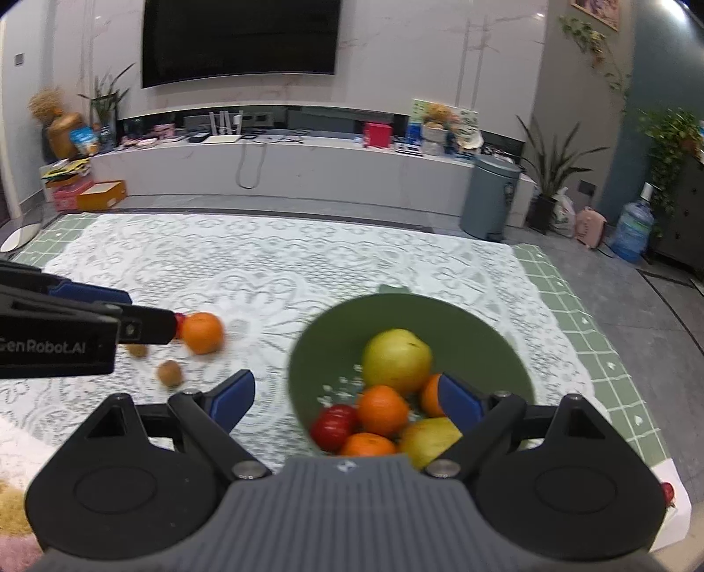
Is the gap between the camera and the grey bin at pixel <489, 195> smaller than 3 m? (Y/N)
Y.
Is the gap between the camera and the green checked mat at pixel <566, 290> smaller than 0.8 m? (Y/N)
Y.
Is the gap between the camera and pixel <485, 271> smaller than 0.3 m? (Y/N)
N.
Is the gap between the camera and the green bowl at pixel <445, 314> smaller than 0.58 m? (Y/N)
Y.
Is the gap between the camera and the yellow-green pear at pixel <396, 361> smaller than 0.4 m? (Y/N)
Y.
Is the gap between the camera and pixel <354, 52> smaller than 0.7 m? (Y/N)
N.
